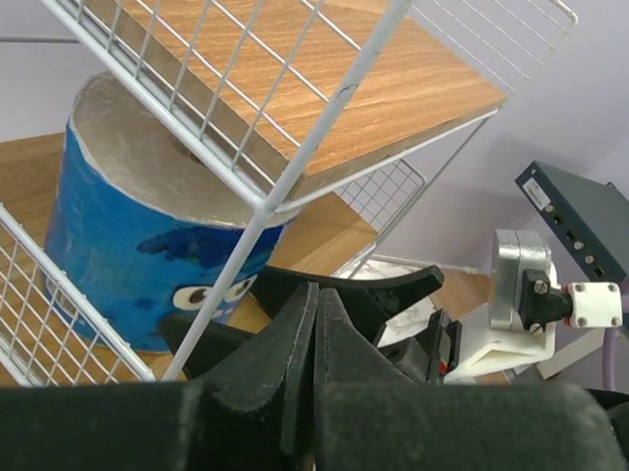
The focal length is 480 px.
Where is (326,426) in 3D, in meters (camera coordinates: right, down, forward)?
(0.001, 0.013, 0.031)

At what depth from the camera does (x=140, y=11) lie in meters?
0.13

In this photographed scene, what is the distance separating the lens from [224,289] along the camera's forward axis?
0.14 metres

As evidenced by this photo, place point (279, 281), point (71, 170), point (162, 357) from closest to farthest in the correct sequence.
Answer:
point (71, 170) → point (162, 357) → point (279, 281)

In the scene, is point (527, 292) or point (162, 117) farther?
point (527, 292)

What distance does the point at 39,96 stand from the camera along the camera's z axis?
0.55 meters

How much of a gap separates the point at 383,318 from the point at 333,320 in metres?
0.18

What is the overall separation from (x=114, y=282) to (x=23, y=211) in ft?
0.36

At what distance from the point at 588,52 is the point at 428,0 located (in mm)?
313

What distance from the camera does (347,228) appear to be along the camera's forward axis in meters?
0.42

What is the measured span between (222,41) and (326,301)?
0.09m

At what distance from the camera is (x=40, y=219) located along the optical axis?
0.27 m

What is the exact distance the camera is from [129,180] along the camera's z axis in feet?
0.59

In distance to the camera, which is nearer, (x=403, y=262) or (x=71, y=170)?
(x=71, y=170)

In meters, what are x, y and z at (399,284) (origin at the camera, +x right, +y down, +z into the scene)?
(0.050, 0.028, 0.276)

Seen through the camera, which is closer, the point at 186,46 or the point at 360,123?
the point at 186,46

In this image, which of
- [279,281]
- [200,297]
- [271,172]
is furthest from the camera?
[279,281]

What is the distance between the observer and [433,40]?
34.9 cm

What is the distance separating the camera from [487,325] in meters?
0.22

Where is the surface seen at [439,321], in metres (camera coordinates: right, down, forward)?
(0.061, 0.042, 0.229)

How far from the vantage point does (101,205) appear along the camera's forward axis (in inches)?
7.18

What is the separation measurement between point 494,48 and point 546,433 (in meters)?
0.69

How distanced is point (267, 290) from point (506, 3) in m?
0.55
